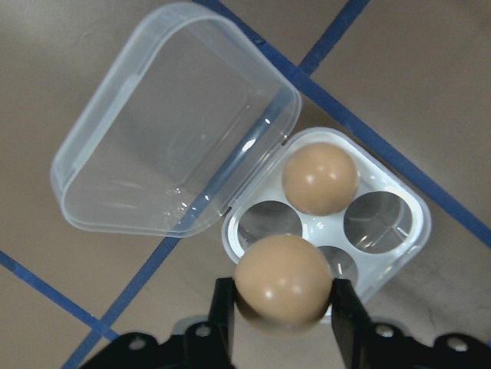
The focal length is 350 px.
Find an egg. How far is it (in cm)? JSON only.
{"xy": [319, 178], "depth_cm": 19.0}
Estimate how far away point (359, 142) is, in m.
0.24
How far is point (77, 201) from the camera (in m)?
0.26
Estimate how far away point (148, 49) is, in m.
0.23
